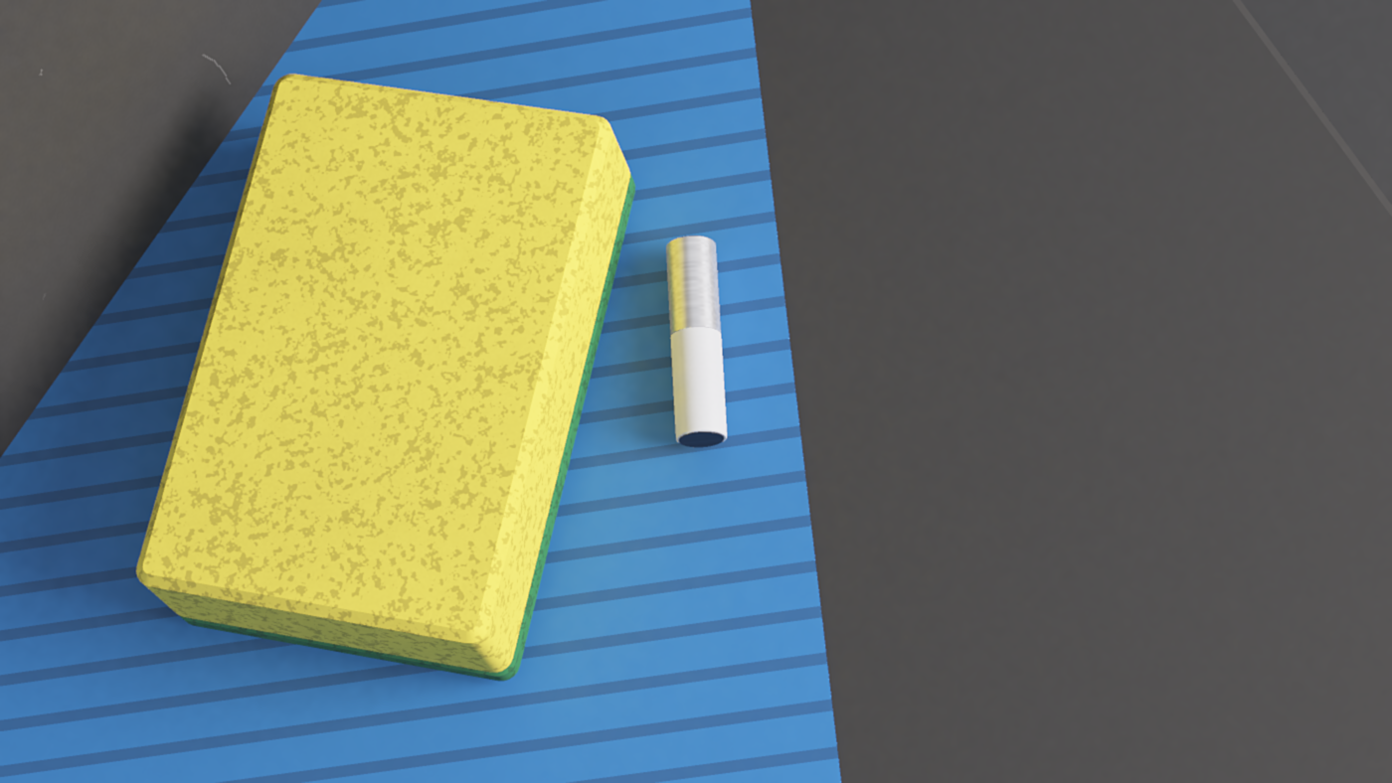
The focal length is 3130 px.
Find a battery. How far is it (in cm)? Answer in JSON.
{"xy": [696, 342], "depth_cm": 64.9}
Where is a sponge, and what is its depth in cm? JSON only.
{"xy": [392, 376], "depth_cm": 63.3}
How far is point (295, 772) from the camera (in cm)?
64.2
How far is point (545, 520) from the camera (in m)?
0.643
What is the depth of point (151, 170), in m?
0.673
